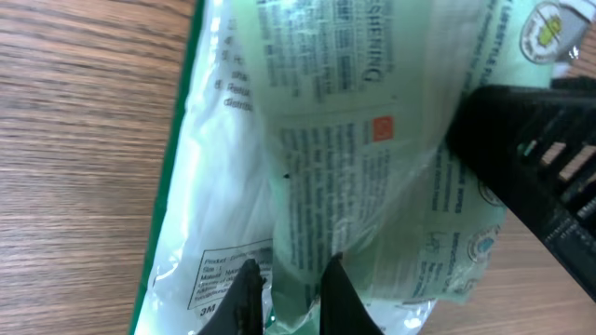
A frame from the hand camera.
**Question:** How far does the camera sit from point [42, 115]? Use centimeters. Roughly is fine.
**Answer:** 8cm

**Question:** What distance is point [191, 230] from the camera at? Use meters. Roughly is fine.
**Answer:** 0.10m

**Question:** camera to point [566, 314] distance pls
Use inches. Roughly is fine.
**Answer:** 9in

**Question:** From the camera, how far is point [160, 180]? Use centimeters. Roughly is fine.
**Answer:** 10cm

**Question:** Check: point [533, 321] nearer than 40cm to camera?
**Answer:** yes

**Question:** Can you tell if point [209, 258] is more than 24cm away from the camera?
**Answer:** no

